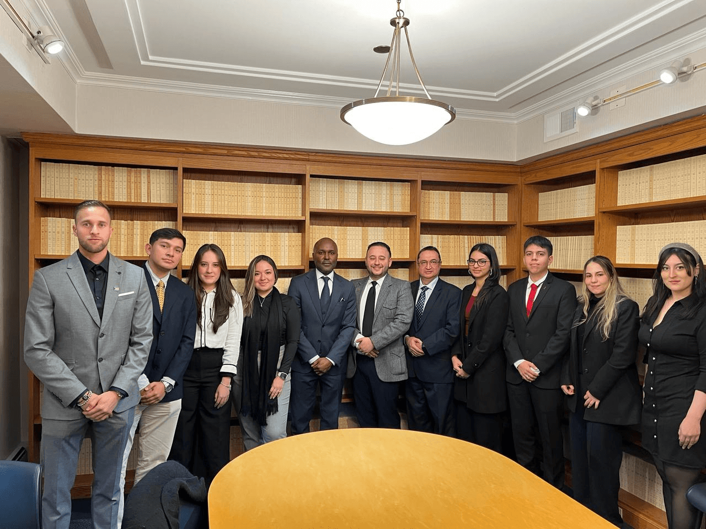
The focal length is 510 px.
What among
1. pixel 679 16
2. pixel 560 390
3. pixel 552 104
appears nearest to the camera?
pixel 679 16

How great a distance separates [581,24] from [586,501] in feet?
9.53

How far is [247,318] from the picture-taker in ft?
11.7

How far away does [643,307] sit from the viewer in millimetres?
3561

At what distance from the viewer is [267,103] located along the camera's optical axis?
4.02m

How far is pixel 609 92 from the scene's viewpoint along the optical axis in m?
3.51

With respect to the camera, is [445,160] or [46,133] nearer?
[46,133]

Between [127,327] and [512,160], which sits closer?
[127,327]

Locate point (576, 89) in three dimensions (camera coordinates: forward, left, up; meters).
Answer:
(3.76, -1.63, 1.28)

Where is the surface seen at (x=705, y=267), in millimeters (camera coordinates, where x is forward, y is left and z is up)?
(3076, -2107, -18)

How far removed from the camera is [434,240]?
185 inches

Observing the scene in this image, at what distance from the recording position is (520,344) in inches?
140

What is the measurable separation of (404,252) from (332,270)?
2.92 feet

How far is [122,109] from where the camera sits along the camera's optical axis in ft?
12.2

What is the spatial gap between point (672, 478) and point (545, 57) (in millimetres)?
2556

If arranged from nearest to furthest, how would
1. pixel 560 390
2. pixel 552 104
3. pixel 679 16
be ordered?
1. pixel 679 16
2. pixel 560 390
3. pixel 552 104

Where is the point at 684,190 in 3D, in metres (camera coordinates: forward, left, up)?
(3.31, -2.14, 0.47)

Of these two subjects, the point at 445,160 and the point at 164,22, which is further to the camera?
the point at 445,160

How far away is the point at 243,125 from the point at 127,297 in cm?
184

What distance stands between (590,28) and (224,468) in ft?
9.59

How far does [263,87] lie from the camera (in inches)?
152

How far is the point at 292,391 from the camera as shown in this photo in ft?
12.5

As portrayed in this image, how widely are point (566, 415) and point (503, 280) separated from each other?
1325 mm
